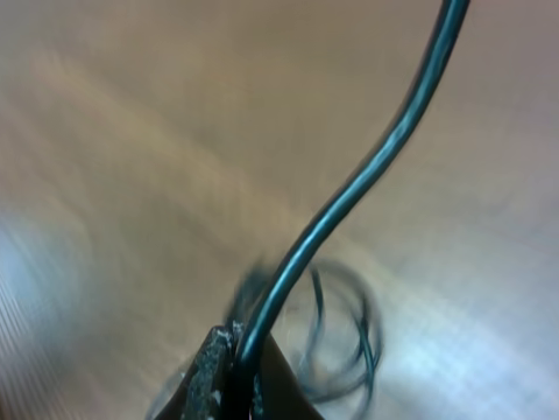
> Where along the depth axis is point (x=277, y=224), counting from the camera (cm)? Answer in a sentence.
It's roughly 37.5 centimeters from the lens.
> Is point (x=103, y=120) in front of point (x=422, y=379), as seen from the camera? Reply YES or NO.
NO
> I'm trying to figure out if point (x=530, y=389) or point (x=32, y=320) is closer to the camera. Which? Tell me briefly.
Point (x=530, y=389), I think.
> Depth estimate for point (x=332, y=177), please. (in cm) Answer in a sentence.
It's roughly 38.0 centimeters from the lens.
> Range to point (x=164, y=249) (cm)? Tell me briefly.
Maybe 40.1 centimeters.
